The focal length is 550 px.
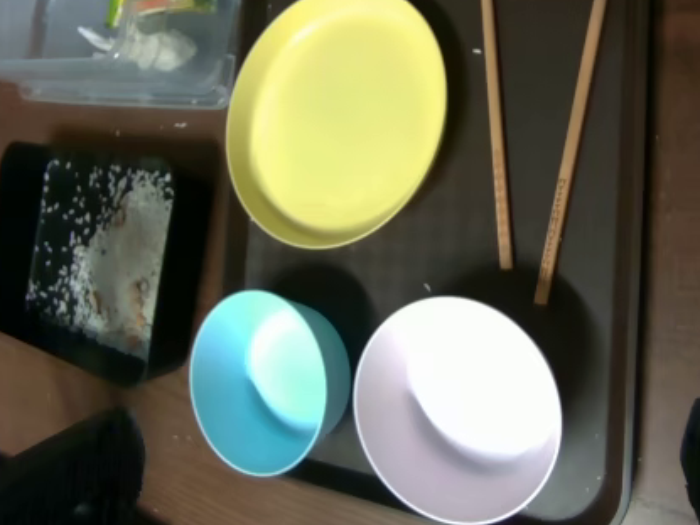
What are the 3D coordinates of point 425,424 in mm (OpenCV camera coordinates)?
(48, 101, 340)

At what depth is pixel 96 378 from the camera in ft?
1.767

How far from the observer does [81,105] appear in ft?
1.891

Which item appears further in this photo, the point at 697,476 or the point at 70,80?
the point at 70,80

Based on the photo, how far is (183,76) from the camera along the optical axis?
0.453 metres

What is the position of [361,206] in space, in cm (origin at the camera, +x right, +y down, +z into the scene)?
(0.9, -3.8, 37.7)

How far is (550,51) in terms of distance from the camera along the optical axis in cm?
31.0

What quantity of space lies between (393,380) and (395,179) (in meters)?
0.130

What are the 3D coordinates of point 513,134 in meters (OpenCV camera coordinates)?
(0.099, -0.077, 0.320)

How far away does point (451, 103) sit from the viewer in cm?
34.4

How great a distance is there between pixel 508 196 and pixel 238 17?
0.273 meters

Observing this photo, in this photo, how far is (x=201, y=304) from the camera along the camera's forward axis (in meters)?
0.464

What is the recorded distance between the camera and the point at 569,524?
0.292m

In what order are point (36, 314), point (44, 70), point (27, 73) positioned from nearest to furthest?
point (44, 70), point (27, 73), point (36, 314)

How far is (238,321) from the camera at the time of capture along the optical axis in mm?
401

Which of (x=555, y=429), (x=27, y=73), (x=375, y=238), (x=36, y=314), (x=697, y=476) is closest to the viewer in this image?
(x=697, y=476)

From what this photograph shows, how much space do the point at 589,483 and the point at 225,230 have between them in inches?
12.53

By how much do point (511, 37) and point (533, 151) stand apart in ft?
0.240

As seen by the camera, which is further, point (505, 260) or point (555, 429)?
point (505, 260)

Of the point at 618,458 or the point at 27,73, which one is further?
the point at 27,73

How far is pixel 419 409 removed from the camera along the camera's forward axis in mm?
342

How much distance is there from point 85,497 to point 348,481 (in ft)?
1.029

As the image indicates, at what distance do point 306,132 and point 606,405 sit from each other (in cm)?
27.2
